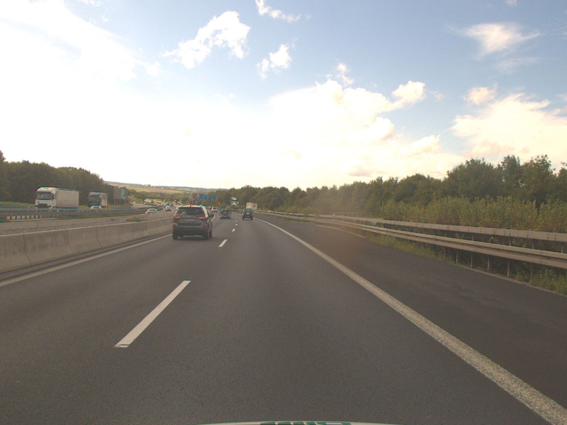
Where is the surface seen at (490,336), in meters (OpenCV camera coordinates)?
(2.57, 1.47, 7.16)

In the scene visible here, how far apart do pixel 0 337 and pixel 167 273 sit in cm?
718

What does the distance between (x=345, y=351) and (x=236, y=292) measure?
4.77 m

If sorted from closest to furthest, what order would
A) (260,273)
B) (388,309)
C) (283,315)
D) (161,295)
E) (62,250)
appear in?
(283,315), (388,309), (161,295), (260,273), (62,250)

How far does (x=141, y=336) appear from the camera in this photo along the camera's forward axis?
22.7 feet

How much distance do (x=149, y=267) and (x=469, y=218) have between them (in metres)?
10.5

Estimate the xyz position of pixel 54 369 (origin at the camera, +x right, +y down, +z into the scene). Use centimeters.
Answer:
(-222, 145, 552)

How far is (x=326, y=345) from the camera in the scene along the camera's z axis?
6564mm

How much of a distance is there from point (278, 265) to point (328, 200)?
47.1 metres

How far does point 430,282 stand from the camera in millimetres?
12661

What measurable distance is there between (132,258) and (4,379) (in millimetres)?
12807

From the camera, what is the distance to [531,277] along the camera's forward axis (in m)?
14.8

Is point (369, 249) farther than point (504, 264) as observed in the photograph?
Yes

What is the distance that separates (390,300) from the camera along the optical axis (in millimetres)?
10047

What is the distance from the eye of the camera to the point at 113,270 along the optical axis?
1435 cm

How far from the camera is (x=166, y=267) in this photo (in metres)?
15.2

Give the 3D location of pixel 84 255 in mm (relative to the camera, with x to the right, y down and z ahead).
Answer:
(-6709, 1370, 19208)

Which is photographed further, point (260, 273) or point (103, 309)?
point (260, 273)

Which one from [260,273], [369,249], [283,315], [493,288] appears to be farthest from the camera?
[369,249]

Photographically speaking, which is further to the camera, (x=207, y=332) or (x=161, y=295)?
(x=161, y=295)

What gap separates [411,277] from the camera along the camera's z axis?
13.6 metres

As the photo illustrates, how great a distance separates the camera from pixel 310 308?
8964 millimetres

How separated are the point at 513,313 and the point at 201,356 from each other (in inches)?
206
